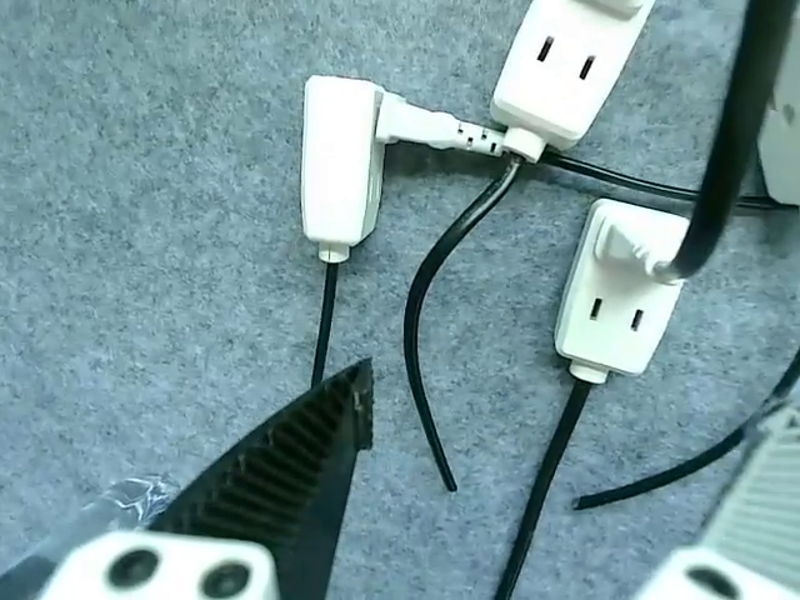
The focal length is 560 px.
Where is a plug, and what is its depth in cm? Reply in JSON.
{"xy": [625, 238], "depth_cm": 14.1}
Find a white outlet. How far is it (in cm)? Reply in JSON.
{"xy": [568, 64], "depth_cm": 14.6}
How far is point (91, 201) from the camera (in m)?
0.214
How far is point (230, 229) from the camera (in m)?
0.204
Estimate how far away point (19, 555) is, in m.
0.266
